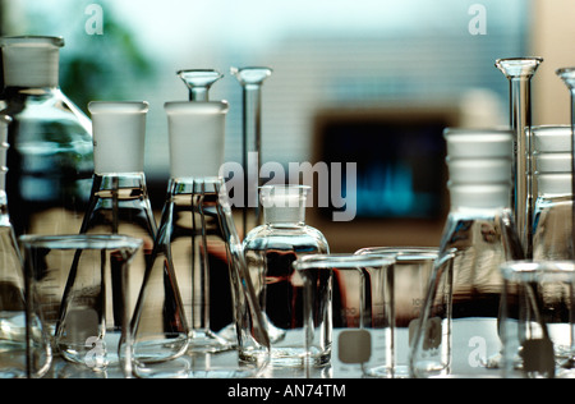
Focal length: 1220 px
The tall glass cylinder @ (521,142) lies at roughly 85 cm from the camera.
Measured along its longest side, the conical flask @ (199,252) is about 18 cm.
